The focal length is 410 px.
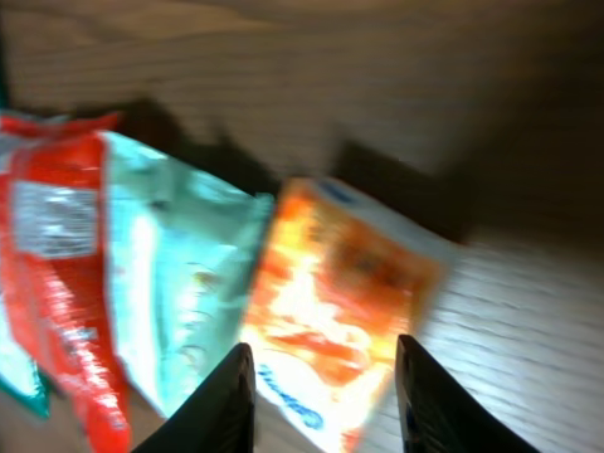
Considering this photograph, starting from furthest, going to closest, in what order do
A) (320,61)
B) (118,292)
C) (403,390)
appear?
(118,292)
(320,61)
(403,390)

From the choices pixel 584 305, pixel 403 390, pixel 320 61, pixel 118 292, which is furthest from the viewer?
pixel 118 292

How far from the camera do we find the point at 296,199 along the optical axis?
0.377 feet

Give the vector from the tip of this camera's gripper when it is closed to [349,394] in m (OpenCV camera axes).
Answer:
(0.011, 0.014, 0.023)

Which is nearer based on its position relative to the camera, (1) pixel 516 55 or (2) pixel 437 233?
(1) pixel 516 55

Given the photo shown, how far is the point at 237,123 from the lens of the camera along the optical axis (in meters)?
0.153

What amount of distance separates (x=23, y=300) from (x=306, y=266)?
0.525 ft

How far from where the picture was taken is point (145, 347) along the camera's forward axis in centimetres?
16.2

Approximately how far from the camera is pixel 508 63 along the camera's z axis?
0.103 meters

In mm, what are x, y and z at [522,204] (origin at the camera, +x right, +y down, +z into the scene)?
(60, -6, 109)

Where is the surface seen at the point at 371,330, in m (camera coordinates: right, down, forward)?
(0.019, 0.028, 0.110)

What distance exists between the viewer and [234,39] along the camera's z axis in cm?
14.6

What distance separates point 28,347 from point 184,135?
5.72 inches

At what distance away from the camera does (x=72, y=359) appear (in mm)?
189

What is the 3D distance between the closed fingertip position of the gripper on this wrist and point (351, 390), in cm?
2.8

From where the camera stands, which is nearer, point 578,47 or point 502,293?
point 578,47

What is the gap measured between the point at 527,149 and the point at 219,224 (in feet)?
0.313

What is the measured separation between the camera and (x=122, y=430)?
19.3 centimetres

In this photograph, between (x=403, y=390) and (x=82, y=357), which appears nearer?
(x=403, y=390)

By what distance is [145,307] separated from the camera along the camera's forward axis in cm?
15.3

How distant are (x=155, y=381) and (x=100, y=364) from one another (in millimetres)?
36

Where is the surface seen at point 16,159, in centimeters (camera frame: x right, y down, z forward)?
(-12.3, -2.9, 17.9)

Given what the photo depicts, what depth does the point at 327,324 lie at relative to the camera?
11.5 centimetres

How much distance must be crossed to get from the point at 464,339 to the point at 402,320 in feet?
0.106

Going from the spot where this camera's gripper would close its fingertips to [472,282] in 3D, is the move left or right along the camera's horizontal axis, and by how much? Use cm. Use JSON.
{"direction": "right", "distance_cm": 4.8}

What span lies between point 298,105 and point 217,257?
58mm

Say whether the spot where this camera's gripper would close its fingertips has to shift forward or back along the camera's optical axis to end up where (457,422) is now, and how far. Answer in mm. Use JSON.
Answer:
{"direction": "back", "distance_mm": 37}
